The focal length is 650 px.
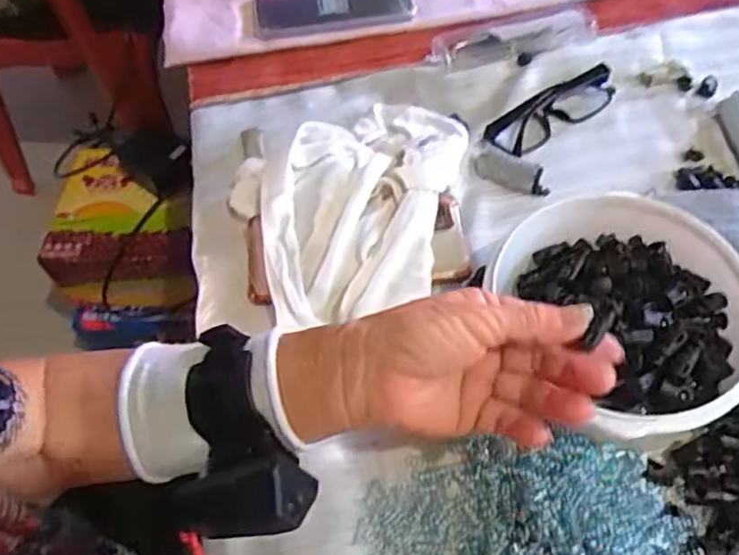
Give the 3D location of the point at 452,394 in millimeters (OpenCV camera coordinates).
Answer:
(42, 60, 327)

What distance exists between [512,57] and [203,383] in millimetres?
447

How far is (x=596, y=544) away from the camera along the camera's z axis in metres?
0.35

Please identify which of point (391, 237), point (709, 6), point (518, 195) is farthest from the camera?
point (709, 6)

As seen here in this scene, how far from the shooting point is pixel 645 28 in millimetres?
639

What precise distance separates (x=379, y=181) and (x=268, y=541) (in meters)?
0.27

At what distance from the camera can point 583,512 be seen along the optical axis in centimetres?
35.5

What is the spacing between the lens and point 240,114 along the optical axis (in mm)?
622

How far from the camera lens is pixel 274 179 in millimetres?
522

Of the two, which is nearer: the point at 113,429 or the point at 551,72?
the point at 113,429

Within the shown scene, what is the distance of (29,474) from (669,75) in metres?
0.60

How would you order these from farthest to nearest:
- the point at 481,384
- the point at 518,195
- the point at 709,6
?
the point at 709,6 → the point at 518,195 → the point at 481,384

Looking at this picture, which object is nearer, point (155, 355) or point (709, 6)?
point (155, 355)

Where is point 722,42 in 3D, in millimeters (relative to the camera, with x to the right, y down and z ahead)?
(349, -232, 621)

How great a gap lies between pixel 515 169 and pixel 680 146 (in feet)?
0.49

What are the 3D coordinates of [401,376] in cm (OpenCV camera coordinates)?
(1.5, 4.7, 30.6)

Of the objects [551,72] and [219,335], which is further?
[551,72]

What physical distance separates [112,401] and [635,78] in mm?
531

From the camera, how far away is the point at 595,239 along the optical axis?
0.45 metres

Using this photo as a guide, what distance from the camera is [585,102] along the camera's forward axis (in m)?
0.58

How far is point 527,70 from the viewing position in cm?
59.9

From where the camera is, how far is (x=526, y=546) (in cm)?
35.8

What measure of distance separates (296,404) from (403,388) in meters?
0.05
